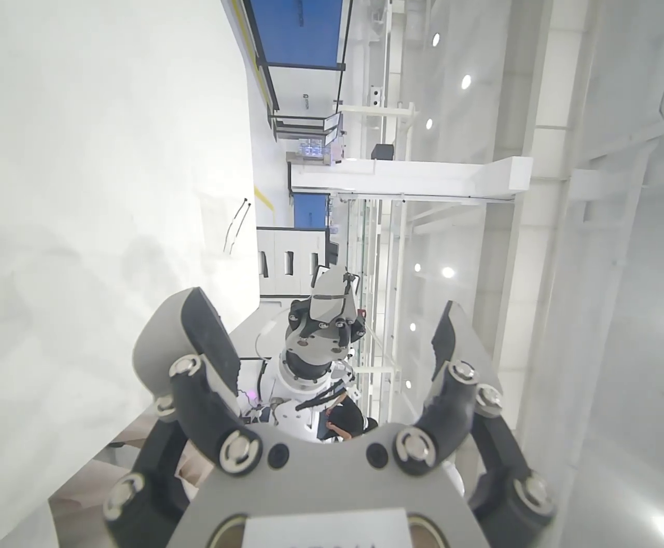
Question: Of the spot at pixel [566, 145] and the table located at [130, 154], which sits deeper in the scene?
Answer: the spot at pixel [566, 145]

Question: Of the spot at pixel [553, 241] and the spot at pixel [389, 343], which sits deeper in the scene?
Answer: the spot at pixel [389, 343]

Question: Of the spot at pixel [500, 87] and the spot at pixel [97, 47], which sits deeper in the scene?
Answer: the spot at pixel [500, 87]

Question: Of the spot at pixel [575, 311] and the spot at pixel [439, 36], which sits deeper in the scene?
Answer: the spot at pixel [439, 36]

Question: How distant is the table located at [130, 154] from the spot at pixel [97, 47]?
Answer: 0.08 metres

